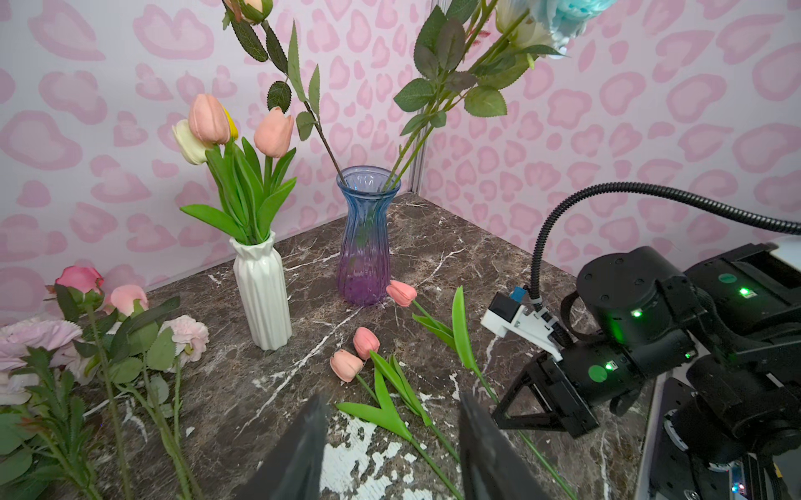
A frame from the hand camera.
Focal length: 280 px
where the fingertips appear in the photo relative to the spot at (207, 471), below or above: above
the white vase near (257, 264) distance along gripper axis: 247 millimeters
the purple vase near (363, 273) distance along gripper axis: 356 millimeters
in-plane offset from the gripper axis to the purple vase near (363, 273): left: 49 millimeters / down: 168 millimeters
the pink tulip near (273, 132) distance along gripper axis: 228 millimeters
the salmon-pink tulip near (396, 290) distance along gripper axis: 303 millimeters
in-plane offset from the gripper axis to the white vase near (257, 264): left: 170 millimeters / down: 89 millimeters
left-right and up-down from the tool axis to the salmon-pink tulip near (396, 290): right: 8 millimeters / down: 165 millimeters
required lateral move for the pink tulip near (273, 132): left
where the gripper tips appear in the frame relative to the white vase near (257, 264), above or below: below
